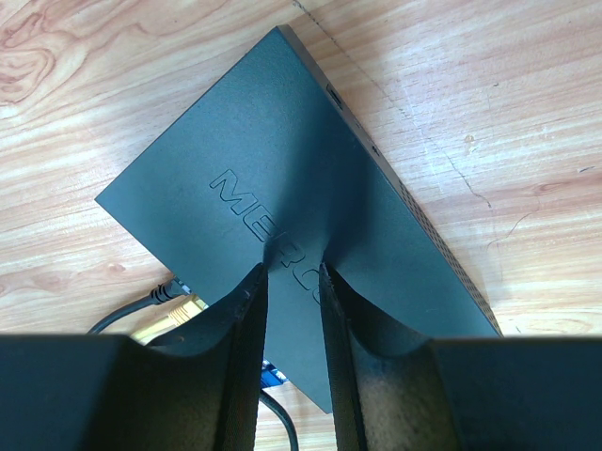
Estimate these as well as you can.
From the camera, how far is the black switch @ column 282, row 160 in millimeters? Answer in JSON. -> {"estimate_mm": 127}
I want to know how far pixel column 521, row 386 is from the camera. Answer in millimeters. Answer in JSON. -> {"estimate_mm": 31}
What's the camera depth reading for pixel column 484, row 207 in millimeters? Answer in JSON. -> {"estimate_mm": 151}
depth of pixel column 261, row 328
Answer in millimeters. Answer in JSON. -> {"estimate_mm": 114}
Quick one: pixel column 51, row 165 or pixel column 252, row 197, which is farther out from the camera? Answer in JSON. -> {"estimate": "pixel column 51, row 165"}
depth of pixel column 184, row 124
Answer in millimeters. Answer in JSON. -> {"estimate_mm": 126}
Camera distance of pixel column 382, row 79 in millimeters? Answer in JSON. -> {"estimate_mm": 133}
